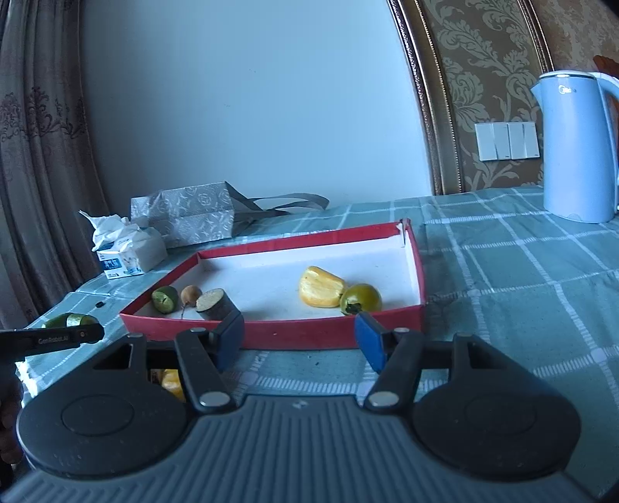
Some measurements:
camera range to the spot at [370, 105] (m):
0.674
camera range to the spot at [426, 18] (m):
0.469
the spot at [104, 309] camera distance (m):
0.385
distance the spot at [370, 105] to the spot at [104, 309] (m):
0.747
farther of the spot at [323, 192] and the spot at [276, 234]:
spot at [323, 192]
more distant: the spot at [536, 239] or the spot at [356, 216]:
spot at [356, 216]
